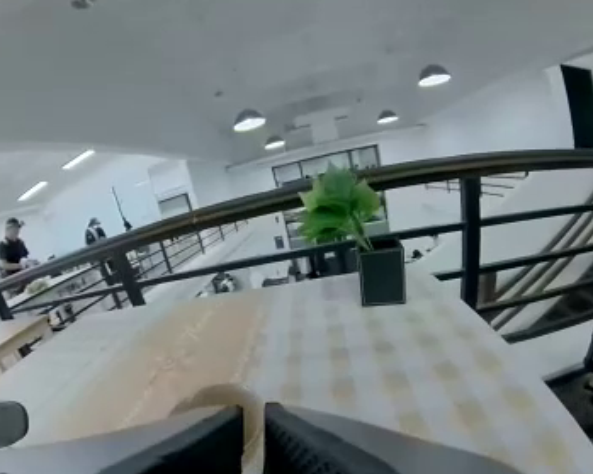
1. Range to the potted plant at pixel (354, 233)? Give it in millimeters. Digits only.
468
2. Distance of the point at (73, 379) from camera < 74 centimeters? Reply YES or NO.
YES
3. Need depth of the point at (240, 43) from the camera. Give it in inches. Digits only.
129.9
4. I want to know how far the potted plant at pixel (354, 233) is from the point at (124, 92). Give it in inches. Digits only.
143.5
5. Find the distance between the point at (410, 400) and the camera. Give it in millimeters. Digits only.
268
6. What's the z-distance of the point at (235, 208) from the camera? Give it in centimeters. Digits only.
87.2
